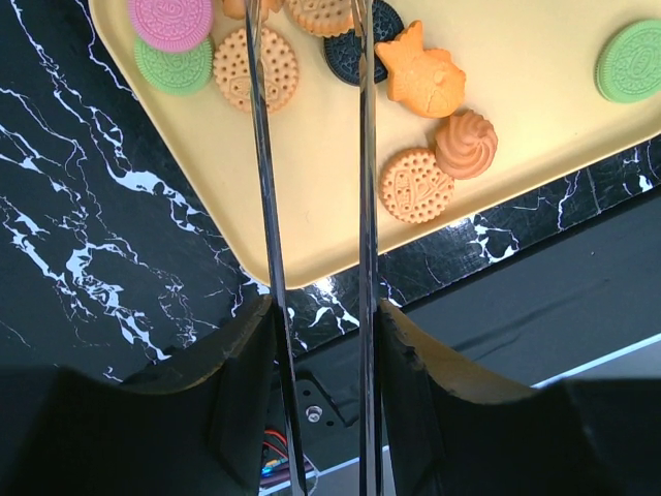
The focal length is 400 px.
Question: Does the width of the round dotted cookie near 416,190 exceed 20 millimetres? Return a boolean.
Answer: true

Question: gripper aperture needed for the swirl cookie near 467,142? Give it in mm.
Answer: 37 millimetres or so.

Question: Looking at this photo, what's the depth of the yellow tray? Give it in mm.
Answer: The depth is 238 millimetres.

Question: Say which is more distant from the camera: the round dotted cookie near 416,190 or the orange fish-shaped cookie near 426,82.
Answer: The round dotted cookie, by depth.

